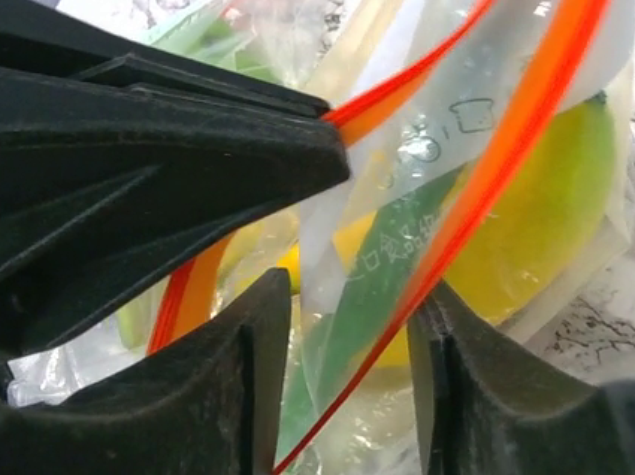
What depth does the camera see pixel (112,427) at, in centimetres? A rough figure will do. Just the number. 5
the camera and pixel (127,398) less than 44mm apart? Nope.
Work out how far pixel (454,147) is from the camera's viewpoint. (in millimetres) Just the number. 118
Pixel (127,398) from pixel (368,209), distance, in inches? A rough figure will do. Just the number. 3
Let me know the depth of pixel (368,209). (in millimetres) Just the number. 129
